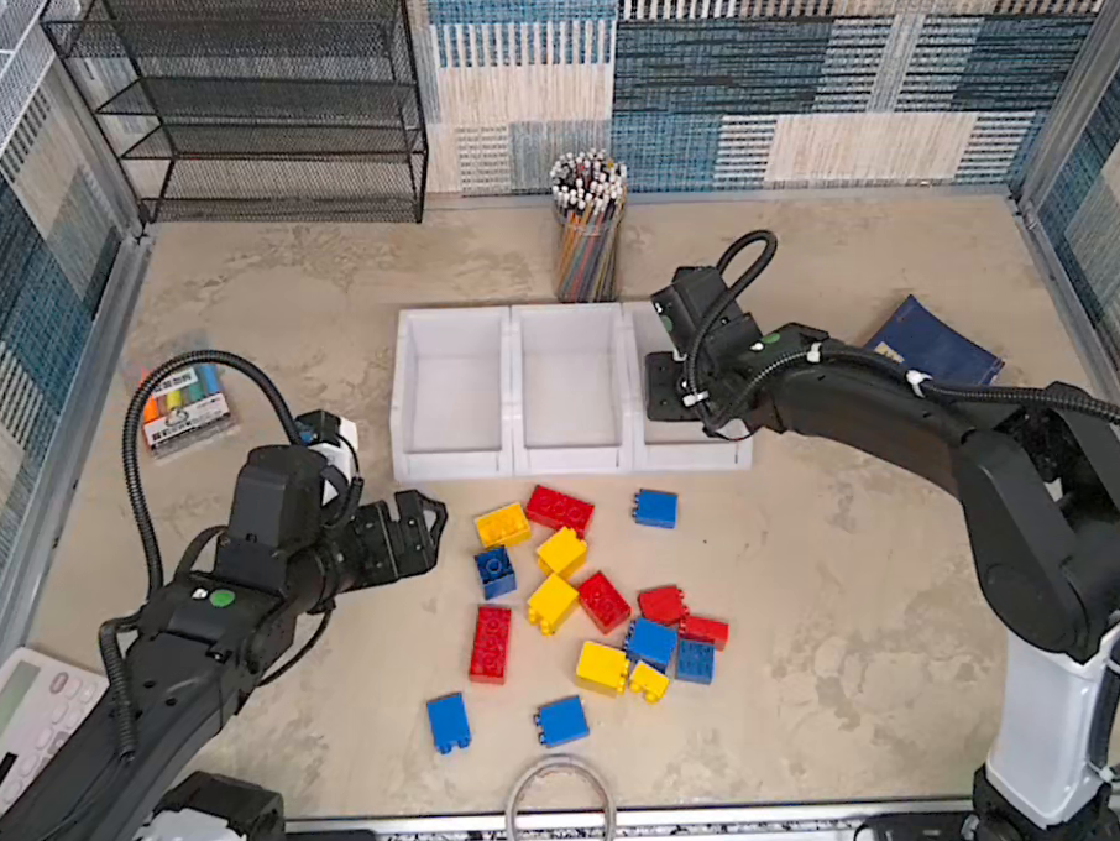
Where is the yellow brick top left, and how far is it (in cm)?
(507, 528), 93.2 cm
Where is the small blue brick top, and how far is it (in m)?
(650, 508), 0.945 m
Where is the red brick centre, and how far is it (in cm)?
(597, 597), 88.4 cm
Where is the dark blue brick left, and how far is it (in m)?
(496, 568), 0.875 m
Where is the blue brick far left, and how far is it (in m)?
(449, 721), 0.818 m
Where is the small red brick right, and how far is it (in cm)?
(701, 627), 87.5 cm
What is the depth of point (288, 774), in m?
0.806
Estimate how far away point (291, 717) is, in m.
0.836
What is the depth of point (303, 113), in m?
1.160
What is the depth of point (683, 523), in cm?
95.3
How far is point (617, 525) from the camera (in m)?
0.937
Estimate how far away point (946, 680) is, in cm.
84.7
